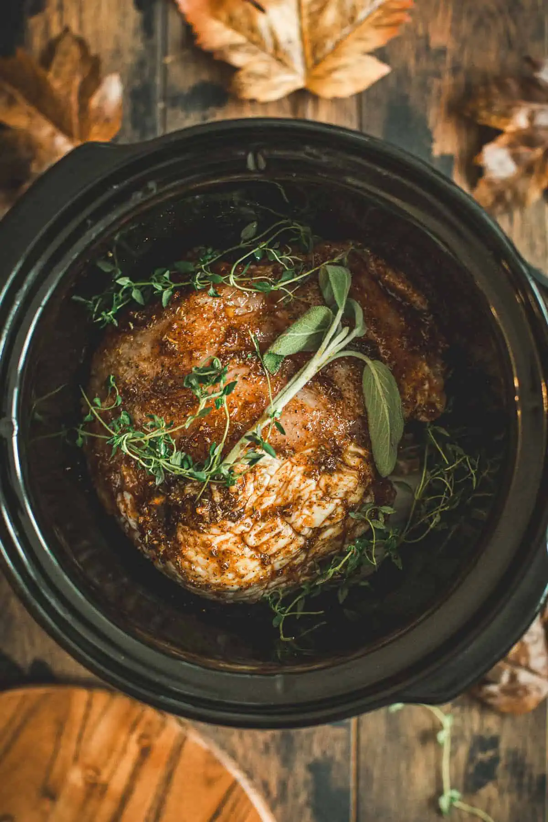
[request] Say the depth of the sage leaf at (383, 414). Use meters. Format: JSON
[reply] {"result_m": 0.519}
[request] Say whether the fresh thyme sprig at (204, 272) sits closer to the lens than pixel (452, 29) does. Format: JSON
[reply] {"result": true}
[request] So how far away from us is pixel (225, 222) in this picture, in meters? Format: JSON
[reply] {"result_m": 0.551}
[request] Tell me the distance between the camera and pixel (247, 611). Use meters. Format: JSON
[reply] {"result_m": 0.554}
